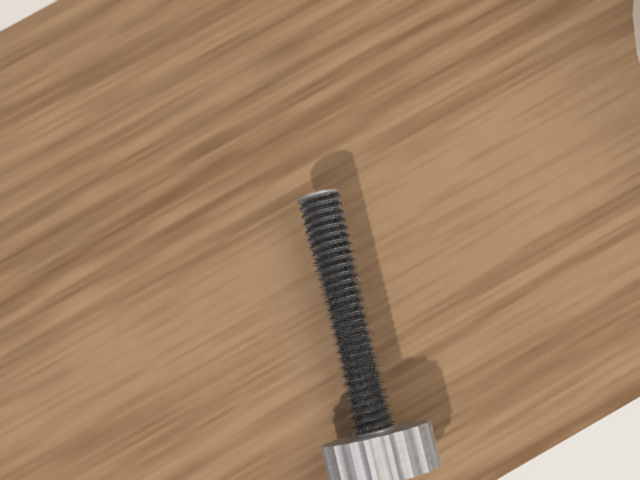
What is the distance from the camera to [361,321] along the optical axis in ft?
1.28

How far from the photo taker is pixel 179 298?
41.4cm

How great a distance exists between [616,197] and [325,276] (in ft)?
0.37

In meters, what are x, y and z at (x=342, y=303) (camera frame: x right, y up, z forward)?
(0.008, -0.021, 0.391)

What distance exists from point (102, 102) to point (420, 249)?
128 mm

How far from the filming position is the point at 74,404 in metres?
0.41

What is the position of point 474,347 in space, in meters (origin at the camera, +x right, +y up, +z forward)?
(0.055, -0.038, 0.413)

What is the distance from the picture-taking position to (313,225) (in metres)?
0.39

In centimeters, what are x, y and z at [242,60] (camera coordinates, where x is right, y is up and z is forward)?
(-2.8, 6.6, 42.3)

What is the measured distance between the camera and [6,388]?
1.348 feet

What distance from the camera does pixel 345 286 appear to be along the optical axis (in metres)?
0.39

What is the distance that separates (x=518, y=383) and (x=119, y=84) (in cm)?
18.0

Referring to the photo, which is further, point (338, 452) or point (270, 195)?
point (270, 195)

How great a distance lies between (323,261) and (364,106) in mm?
65

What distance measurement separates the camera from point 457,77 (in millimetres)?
423

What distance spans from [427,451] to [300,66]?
0.480 feet

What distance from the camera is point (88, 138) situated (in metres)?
0.42

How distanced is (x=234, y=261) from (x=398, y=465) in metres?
0.10

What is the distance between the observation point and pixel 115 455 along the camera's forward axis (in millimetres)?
409

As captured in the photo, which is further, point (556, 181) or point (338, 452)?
point (556, 181)
